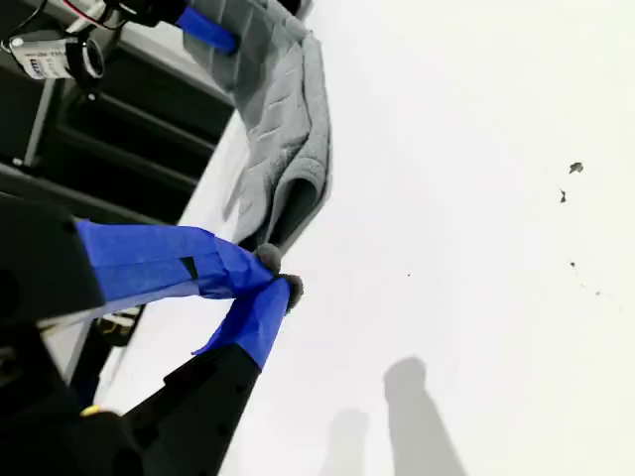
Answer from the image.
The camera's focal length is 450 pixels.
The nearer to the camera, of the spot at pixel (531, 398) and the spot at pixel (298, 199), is the spot at pixel (531, 398).
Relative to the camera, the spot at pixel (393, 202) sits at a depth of 7.8 inches.
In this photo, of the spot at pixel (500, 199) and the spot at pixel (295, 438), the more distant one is the spot at pixel (295, 438).
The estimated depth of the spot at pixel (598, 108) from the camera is 4.9 inches.
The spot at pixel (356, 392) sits 6.8 inches from the camera.
